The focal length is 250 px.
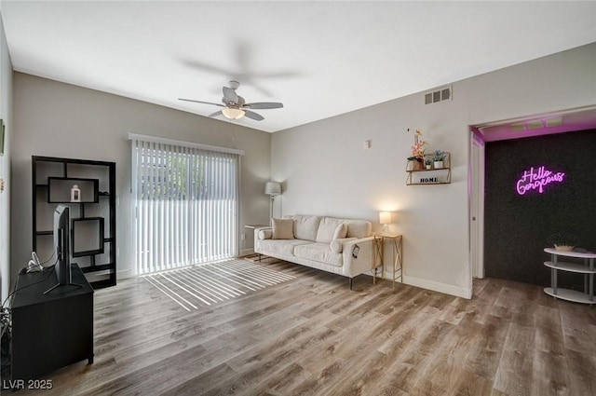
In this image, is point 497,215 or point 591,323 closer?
point 591,323

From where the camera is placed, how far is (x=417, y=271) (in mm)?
3902

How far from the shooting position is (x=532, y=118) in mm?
3098

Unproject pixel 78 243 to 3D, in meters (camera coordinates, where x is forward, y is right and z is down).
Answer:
(3.69, -3.18, 0.66)

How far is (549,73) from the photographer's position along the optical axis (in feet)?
9.49

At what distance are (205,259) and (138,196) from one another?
5.72ft

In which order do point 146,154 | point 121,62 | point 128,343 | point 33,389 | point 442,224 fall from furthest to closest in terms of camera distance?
point 146,154 → point 442,224 → point 121,62 → point 128,343 → point 33,389

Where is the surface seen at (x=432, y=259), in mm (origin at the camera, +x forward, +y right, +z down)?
(3742, 1977, 903)

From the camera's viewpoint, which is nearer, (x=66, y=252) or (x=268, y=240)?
(x=66, y=252)

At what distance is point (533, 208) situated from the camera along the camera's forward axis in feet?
13.1

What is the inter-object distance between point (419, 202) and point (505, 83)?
5.93 ft

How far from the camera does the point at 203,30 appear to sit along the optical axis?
2.46 meters

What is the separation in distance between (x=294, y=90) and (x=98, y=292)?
13.2ft

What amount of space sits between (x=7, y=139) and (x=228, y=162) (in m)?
3.17

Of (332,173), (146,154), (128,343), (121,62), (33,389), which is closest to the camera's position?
(33,389)

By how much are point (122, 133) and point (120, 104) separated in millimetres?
460

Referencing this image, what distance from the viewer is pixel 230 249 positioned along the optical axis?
555 cm

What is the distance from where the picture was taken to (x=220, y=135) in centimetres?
537

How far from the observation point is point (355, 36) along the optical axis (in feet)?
8.39

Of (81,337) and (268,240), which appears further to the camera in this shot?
(268,240)

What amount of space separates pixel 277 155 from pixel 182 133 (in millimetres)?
2206

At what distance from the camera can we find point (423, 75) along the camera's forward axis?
3375mm

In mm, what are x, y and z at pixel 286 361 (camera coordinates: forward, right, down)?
(2086, -95, 1335)
